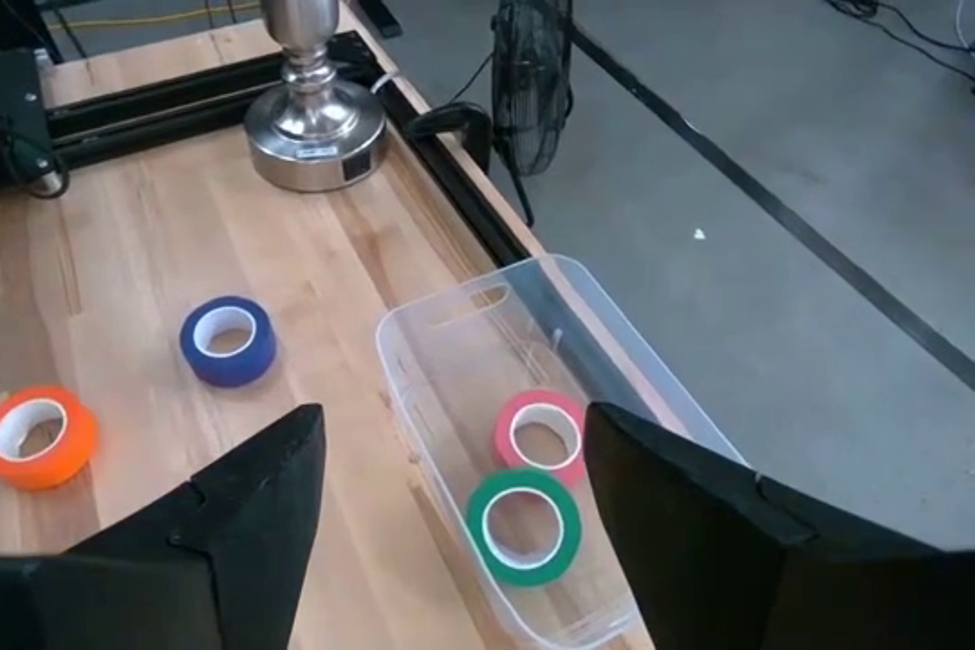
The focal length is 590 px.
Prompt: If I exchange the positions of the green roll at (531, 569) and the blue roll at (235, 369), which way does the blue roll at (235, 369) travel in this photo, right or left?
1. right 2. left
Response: 1

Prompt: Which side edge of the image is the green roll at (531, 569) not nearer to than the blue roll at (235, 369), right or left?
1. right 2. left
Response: 2

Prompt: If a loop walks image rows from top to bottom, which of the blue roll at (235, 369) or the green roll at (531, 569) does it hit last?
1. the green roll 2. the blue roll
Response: 1

